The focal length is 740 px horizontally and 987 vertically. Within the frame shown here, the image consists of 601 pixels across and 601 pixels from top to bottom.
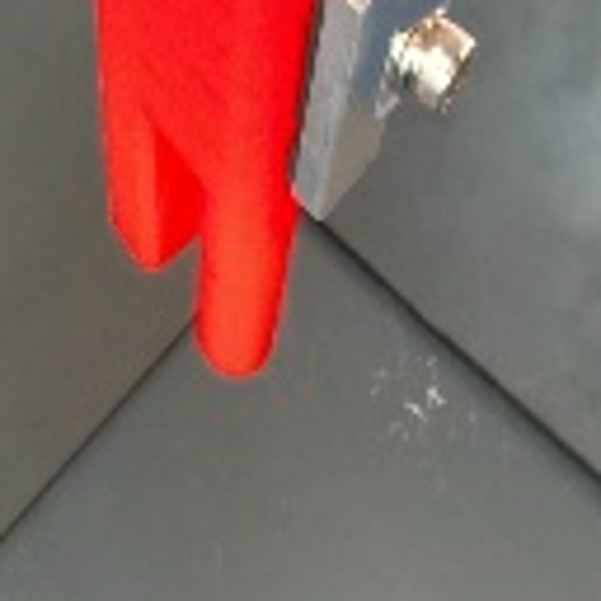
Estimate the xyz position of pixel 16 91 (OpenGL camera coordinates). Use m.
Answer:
(-0.158, 0.087, -0.387)

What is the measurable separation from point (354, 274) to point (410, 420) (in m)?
0.084

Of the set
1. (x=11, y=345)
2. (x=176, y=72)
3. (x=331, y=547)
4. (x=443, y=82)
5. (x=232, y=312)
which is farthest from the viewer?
(x=331, y=547)

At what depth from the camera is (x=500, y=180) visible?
473mm

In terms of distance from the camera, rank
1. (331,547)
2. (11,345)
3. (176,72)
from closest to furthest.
(176,72) → (11,345) → (331,547)

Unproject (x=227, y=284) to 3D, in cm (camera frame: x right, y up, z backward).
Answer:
(-1.6, 0.3, -16.5)

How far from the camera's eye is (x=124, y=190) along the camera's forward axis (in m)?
0.180

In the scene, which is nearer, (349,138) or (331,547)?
(349,138)

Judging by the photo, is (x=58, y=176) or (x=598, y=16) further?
(x=598, y=16)

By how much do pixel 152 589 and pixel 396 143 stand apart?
0.849 ft

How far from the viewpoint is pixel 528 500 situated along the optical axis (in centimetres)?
46.3

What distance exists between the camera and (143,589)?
41.2 cm

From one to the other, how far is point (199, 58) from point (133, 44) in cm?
2.2

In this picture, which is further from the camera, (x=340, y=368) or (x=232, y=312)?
(x=340, y=368)

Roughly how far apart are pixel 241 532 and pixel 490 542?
5.51 inches

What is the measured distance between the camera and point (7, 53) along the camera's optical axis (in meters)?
0.382

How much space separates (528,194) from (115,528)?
28.6cm

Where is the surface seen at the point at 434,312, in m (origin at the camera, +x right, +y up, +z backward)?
(0.083, -0.004, -0.492)

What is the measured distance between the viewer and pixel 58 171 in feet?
1.336

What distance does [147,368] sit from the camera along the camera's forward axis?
18.04 inches

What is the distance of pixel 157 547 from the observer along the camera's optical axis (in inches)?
16.61

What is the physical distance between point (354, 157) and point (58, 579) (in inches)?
13.49

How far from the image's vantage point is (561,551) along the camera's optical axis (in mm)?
453
